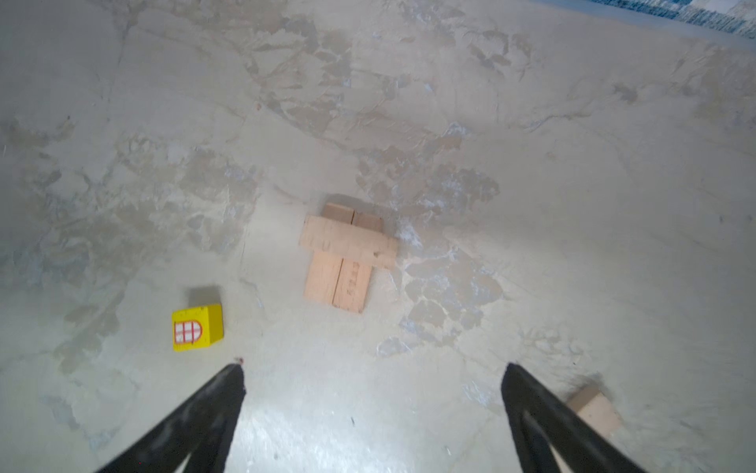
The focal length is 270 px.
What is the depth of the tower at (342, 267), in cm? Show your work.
True span ≈ 7.3 cm
Edges: (332, 304), (358, 212)
Apparent span = √((358 − 332)² + (304 − 212)²) = 96 px
Distance = focal length × true span / apparent span = 270 × 7.3 / 96 = 20.5 cm
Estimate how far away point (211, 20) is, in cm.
26.2
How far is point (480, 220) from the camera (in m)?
0.235
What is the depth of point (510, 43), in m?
0.255
